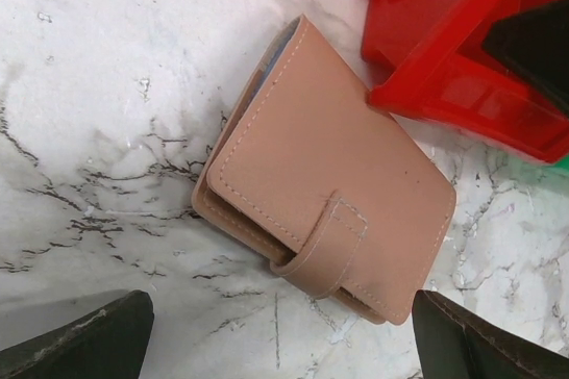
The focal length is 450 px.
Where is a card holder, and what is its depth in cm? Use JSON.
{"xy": [324, 191], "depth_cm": 15.8}
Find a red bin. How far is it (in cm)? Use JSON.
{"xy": [449, 86], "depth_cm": 16.4}
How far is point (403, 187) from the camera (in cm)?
18.0
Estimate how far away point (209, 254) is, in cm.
16.4
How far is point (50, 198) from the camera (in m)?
0.133
